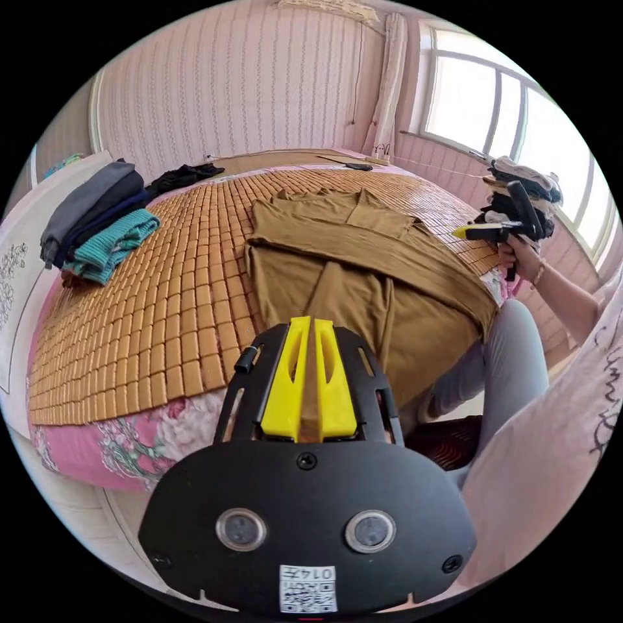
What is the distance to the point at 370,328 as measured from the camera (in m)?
0.25

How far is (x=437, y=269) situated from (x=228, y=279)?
412 millimetres

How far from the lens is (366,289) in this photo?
0.937 ft

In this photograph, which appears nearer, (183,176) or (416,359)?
(416,359)

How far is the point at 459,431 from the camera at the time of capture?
0.38 m

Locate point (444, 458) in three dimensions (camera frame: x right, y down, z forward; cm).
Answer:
(36.4, 39.2, 33.7)

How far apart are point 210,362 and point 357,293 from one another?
0.760ft

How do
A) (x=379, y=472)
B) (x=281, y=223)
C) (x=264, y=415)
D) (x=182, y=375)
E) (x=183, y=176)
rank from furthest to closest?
(x=183, y=176), (x=281, y=223), (x=182, y=375), (x=264, y=415), (x=379, y=472)

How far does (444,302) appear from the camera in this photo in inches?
11.11

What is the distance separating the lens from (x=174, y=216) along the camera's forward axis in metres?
0.45

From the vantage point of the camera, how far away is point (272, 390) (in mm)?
73

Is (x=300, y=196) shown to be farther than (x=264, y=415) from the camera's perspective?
Yes

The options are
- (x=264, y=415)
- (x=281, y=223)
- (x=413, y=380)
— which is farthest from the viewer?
(x=281, y=223)

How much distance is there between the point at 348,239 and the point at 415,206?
0.49 m

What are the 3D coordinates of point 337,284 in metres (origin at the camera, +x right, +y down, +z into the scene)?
(0.037, -0.054, 0.286)

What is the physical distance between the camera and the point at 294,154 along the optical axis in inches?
45.54

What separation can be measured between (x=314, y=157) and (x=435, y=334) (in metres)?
1.52

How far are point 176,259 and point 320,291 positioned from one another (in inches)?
12.29

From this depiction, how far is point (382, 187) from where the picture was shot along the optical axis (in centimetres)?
68.4

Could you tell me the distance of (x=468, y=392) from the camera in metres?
0.48

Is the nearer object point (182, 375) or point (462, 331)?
point (182, 375)

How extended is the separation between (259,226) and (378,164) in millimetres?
1442

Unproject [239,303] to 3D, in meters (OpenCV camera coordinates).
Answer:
(-0.113, -0.023, 0.263)
